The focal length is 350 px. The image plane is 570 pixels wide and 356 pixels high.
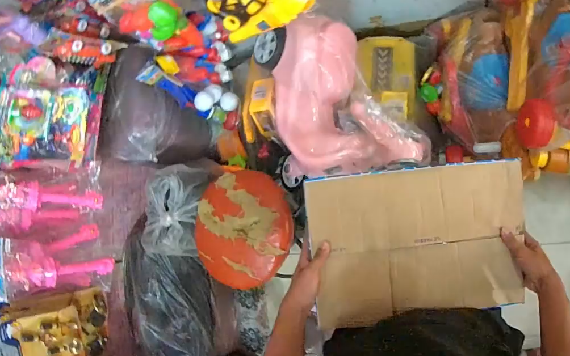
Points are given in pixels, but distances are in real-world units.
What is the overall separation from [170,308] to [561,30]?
159.3 centimetres

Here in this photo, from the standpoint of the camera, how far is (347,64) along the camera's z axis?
100.0 centimetres

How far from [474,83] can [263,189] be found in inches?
29.45

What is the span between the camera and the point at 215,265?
3.374 ft

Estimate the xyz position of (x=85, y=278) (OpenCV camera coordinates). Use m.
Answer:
(-0.670, 0.295, 0.971)

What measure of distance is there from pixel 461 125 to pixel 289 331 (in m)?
0.900

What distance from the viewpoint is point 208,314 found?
1.340m

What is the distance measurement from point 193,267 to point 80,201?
0.584 metres

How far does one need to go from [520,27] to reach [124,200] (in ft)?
5.293

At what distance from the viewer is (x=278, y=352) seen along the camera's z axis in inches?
19.21

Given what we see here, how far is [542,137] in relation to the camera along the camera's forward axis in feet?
2.195

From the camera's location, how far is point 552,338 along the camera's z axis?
13.97 inches

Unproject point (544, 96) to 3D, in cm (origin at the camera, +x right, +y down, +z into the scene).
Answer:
(63.5, -23.0, 68.7)

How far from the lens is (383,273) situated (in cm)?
54.9

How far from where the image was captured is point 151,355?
1.148m

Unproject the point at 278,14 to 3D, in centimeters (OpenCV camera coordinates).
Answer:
(-2.5, -29.8, 59.2)

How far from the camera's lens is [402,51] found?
106.4 cm
